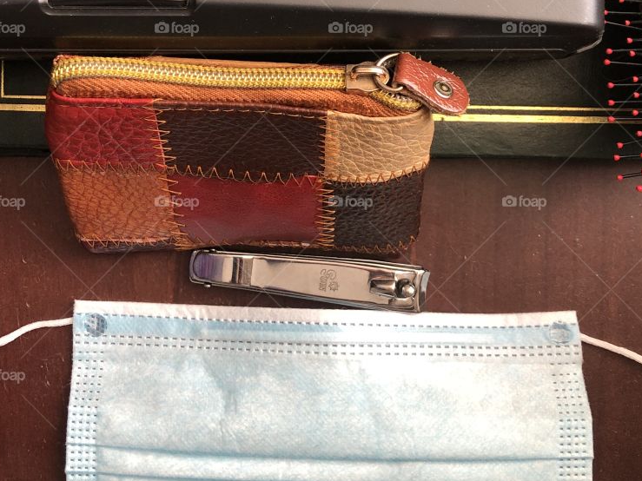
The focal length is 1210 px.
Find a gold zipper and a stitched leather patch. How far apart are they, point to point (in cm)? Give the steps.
Gold zipper: at (237, 75), depth ≈ 38.5 cm
Stitched leather patch: at (243, 141), depth ≈ 39.7 cm
Offset across the image ≈ 2.1 cm
Depth offset = 39.7 − 38.5 = 1.2 cm
Distance = √(offset across the image² + depth offset²) = √(2.1² + 1.2²) = 2.4 cm
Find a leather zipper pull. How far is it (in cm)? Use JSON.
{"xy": [409, 82], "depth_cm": 37.7}
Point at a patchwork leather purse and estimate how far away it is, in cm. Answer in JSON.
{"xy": [246, 150], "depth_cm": 39.8}
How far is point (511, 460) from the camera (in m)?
0.437
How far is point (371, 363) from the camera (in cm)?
44.0
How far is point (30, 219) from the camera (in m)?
0.448
